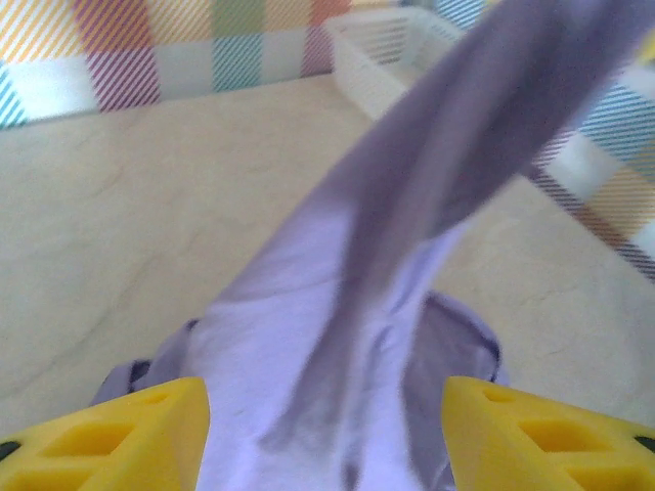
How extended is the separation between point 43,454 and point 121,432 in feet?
0.039

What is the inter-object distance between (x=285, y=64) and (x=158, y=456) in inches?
28.59

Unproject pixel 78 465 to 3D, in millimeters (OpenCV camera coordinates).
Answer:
(-36, 32, 58)

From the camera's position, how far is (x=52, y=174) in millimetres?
477

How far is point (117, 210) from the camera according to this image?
0.464m

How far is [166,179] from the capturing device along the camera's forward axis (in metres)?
0.508

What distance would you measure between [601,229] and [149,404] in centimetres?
78.4

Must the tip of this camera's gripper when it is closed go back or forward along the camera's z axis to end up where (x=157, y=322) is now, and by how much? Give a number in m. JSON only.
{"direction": "forward", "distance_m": 0.300}

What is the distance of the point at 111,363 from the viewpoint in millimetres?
361

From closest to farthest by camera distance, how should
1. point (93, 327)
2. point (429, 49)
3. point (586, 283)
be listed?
point (93, 327) < point (586, 283) < point (429, 49)

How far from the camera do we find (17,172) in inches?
18.45

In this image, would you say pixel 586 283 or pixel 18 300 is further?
pixel 586 283

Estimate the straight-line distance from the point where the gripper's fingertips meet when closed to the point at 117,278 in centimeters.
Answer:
38.3

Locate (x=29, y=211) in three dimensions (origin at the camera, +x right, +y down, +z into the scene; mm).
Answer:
(-323, -39, 440)

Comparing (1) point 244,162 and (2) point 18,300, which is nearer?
(2) point 18,300

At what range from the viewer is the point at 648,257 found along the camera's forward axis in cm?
63.1

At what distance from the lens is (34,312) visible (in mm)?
374

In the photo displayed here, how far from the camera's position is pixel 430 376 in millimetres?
380

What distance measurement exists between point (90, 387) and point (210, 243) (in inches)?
7.31

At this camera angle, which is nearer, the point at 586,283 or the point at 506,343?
the point at 506,343

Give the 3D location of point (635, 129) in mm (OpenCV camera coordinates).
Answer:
(463, -174, 587)

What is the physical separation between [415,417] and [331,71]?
650 mm

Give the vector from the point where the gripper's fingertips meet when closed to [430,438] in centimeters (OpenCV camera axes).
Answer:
(9.1, 12.6, 24.4)

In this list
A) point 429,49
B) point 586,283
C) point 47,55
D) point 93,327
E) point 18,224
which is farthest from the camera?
point 429,49

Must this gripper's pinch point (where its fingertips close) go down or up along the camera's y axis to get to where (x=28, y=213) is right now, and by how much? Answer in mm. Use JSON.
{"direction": "up", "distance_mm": 72}

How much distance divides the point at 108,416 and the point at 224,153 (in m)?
0.521

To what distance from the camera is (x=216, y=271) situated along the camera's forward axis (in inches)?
17.37
